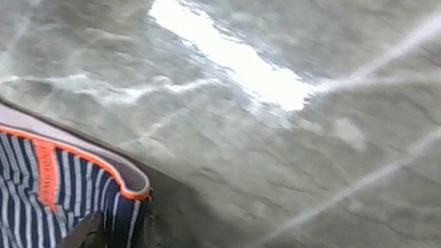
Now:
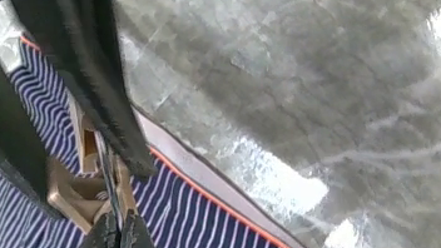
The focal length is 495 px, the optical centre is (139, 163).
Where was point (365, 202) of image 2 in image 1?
[83, 32]
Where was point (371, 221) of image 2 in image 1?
[97, 52]
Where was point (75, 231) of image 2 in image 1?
out of view
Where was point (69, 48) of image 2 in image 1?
moved
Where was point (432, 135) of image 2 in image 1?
out of view
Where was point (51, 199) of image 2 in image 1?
moved
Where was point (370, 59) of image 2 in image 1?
out of view
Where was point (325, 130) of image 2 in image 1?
out of view
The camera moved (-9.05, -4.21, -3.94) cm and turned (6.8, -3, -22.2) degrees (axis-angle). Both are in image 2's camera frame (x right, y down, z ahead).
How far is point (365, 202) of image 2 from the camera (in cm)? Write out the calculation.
Same point in image 1: (83, 32)
Lens distortion: small
Corrected for the turn = (83, 32) rotated by (-6.8, 3, 22.2) degrees = (151, 86)
Shift in x = 151 - 365 = -214 px
Pixels from centre = 151 - 139 = 12 px
Depth = (focal length * move right - pixels from centre * move ahead) / shift = (495 * (-9.05) - 12 * (-3.94)) / (-214) = (-4479.75 - (-47.28)) / (-214) = -4432.47 / (-214) = 20.7 cm
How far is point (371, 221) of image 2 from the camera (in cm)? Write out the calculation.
Same point in image 1: (97, 52)
Lens distortion: small
Corrected for the turn = (97, 52) rotated by (-6.8, 3, 22.2) degrees = (156, 109)
Shift in x = 156 - 371 = -215 px
Pixels from centre = 156 - 139 = 17 px
Depth = (focal length * move right - pixels from centre * move ahead) / shift = (495 * (-9.05) - 17 * (-3.94)) / (-215) = (-4479.75 - (-66.98)) / (-215) = -4412.77 / (-215) = 20.5 cm
